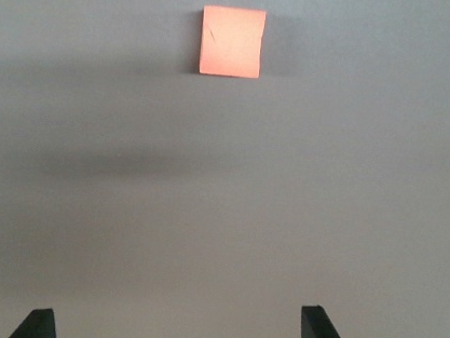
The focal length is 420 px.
vertical aim offset for the orange block, gripper frame: up by 14.8 cm
side shift to align with the orange block: right by 3.9 cm
the orange block depth along approach from the jaw tips: 26.8 cm
